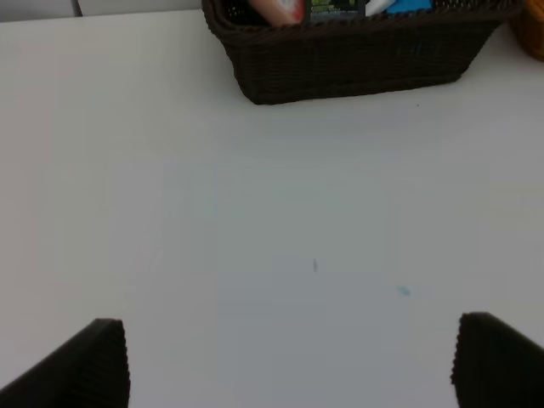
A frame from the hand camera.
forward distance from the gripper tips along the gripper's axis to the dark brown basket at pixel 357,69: 33.7 cm
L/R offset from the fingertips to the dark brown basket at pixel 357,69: right: 6.6 cm
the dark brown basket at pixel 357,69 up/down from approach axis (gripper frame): up: 1.3 cm
